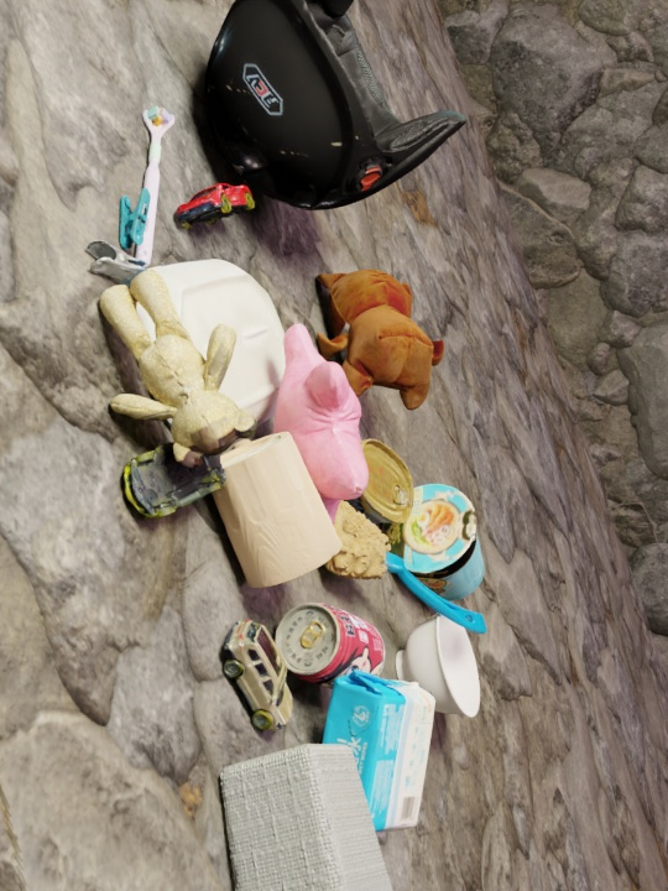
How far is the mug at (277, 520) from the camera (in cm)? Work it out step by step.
Edges: (239, 440), (301, 576)
Real size parallel to the image plane ≈ 12.5 cm
Size in pixels = sqrt((301 - 239)^2 + (576 - 440)^2) = 149 px
Focal length ≈ 1140 px
Depth = focal length * real size / size in pixels = 1140 * 12.5 / 149 = 95.6 cm
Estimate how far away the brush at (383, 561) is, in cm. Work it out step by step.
Edges: (338, 508), (484, 633)
Real size parallel to the image plane ≈ 19.2 cm
Size in pixels = sqrt((484 - 338)^2 + (633 - 508)^2) = 192 px
Depth = focal length * real size / size in pixels = 1140 * 19.2 / 192 = 114.0 cm
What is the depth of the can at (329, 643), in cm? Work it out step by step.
Edges: (274, 642), (383, 642)
Real size parallel to the image plane ≈ 9.4 cm
Size in pixels = 383 - 274 = 109 px
Depth = focal length * real size / size in pixels = 1140 * 9.4 / 109 = 98.3 cm
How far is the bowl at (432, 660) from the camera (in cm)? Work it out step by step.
Edges: (439, 615), (439, 712)
Real size parallel to the image plane ≈ 10.3 cm
Size in pixels = 712 - 615 = 97 px
Depth = focal length * real size / size in pixels = 1140 * 10.3 / 97 = 121.1 cm
